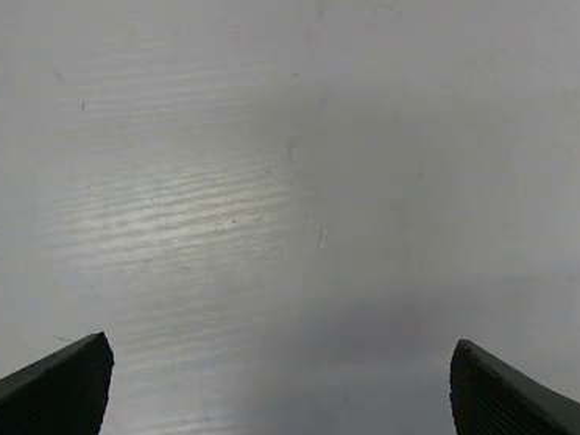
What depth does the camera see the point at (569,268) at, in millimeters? 262 millimeters
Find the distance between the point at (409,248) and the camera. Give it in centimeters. 26.1 centimeters
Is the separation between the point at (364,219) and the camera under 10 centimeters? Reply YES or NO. NO
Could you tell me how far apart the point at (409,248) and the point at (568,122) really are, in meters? 0.089 meters
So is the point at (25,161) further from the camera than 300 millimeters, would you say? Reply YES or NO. NO
